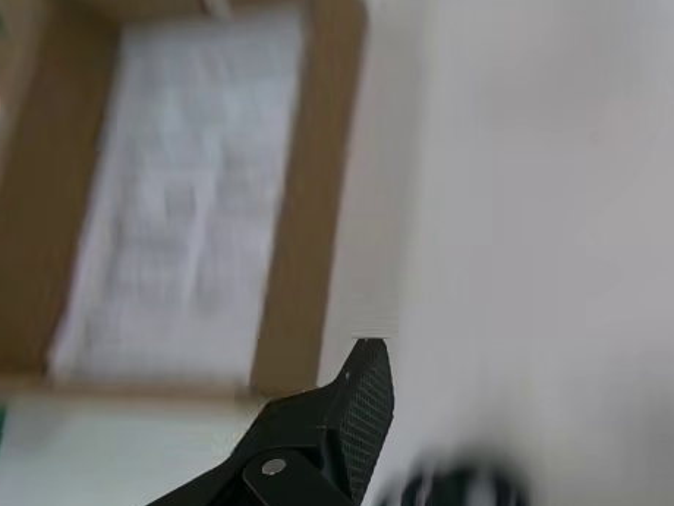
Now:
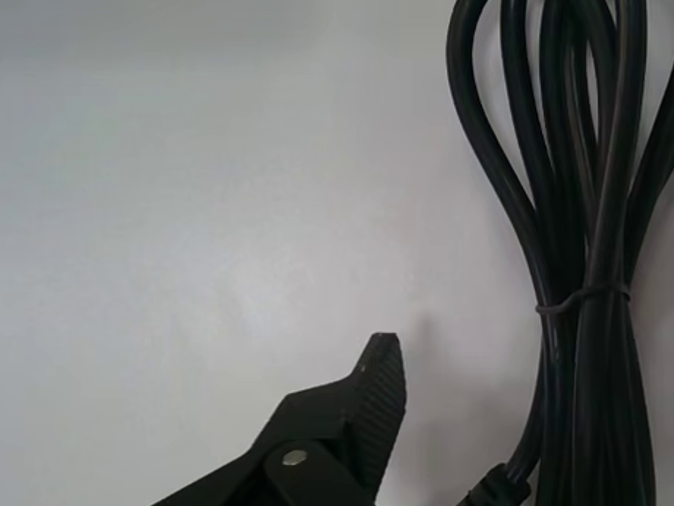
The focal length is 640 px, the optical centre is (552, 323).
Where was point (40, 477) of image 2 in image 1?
out of view
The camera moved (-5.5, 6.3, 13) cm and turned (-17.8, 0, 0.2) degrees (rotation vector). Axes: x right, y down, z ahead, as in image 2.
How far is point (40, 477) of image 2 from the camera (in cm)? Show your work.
In image 1: out of view, so can't triangulate
Estimated depth ≈ 20.8 cm
